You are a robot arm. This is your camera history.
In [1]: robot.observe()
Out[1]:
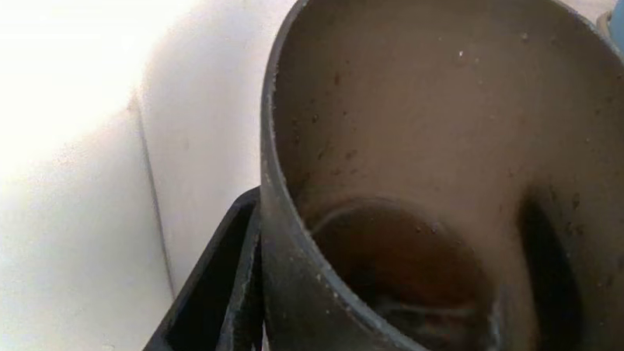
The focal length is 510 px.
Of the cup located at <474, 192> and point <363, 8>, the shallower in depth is point <363, 8>.
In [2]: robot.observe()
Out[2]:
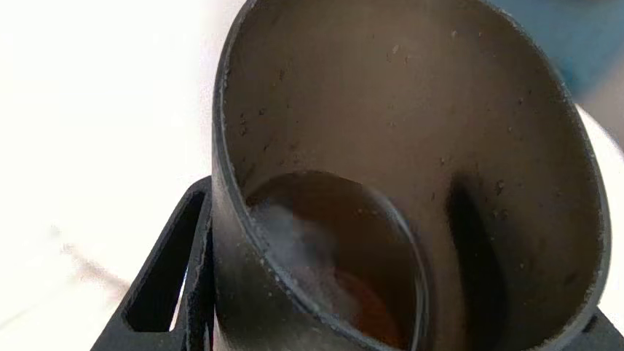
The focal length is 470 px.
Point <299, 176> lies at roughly 120 mm from the camera.
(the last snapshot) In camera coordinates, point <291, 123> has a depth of 106 mm.
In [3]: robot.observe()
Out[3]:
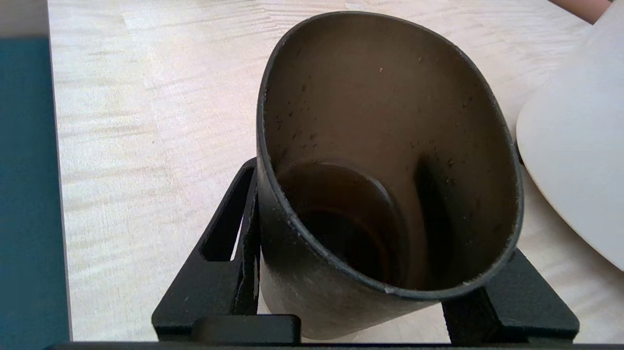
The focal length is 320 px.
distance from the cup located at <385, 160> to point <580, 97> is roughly 162 mm
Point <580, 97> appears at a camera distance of 188 mm.
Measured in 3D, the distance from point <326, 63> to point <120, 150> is 155 mm.
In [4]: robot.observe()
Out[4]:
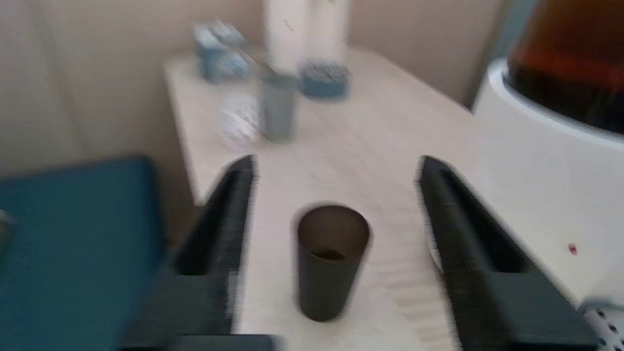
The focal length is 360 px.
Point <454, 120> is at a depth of 833 mm.
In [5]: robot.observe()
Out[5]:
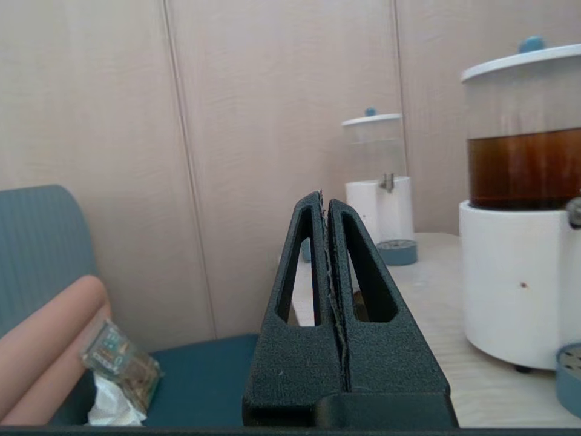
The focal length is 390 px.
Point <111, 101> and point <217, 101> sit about 357 mm from each other.
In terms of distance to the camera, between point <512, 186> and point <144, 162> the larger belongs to point <144, 162>.
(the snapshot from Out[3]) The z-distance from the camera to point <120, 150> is 188 mm.
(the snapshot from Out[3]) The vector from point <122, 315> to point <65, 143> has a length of 115 mm.
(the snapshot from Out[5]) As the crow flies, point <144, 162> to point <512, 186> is 1184 mm.
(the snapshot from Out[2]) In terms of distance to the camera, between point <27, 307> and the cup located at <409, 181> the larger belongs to point <27, 307>.
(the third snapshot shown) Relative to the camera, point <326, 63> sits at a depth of 87 mm.
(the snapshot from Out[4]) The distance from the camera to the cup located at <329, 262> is 318 mm.
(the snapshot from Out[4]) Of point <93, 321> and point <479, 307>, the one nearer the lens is point <479, 307>.
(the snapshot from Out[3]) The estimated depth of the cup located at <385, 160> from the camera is 109 mm.
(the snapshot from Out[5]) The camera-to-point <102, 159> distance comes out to 1353 mm.
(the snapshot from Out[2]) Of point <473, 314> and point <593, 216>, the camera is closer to point <593, 216>.
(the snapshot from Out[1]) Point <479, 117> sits 98 mm from the camera.
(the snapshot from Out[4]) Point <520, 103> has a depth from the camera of 309 mm.
